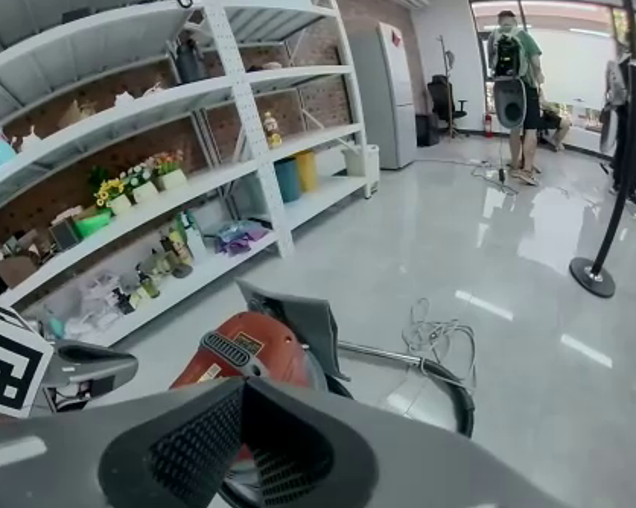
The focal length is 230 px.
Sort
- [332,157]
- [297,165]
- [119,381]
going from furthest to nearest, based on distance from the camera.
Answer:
[332,157]
[297,165]
[119,381]

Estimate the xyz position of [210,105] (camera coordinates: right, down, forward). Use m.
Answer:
(-0.662, -1.032, 1.311)

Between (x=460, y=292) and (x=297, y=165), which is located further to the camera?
(x=297, y=165)

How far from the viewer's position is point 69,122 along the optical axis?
1.930 feet

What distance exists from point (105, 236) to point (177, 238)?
0.416 metres

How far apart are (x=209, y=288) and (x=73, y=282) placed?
35.25 inches

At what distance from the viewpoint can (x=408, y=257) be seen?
4.004ft

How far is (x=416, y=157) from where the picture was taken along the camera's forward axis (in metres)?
2.968

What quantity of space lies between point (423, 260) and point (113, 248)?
70.89 inches

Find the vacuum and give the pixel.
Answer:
(248, 347)

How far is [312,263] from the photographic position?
128.3cm

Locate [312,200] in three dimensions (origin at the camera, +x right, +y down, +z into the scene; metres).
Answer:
(-0.030, -0.377, 1.617)

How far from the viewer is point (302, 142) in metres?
1.274

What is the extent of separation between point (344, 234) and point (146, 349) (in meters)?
1.313

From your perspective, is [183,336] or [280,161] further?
[280,161]

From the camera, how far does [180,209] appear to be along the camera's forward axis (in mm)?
1372

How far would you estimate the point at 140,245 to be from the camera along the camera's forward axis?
3.874 feet

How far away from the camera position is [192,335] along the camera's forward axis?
898mm
